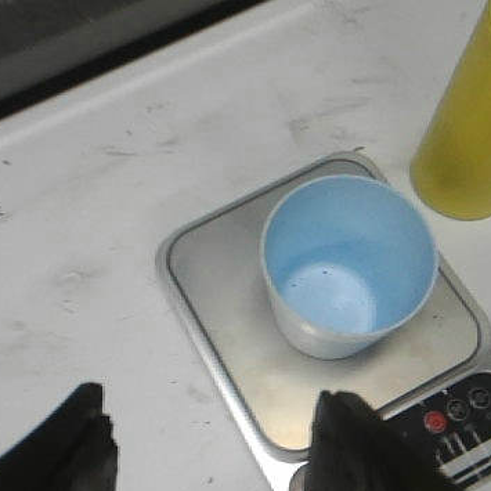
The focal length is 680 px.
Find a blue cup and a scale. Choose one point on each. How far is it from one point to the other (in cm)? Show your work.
Blue cup: pixel (350, 255), depth ≈ 35.4 cm
Scale: pixel (439, 382), depth ≈ 36.6 cm
Gap in the image plane ≈ 8.4 cm
Depth gap = 36.6 - 35.4 = 1.2 cm
Straight-line distance = √(gap in the image plane² + depth gap²) = √(8.4² + 1.2²) = 8.5 cm
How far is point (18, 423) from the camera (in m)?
0.389
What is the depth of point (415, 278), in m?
0.305
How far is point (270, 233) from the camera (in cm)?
30.3
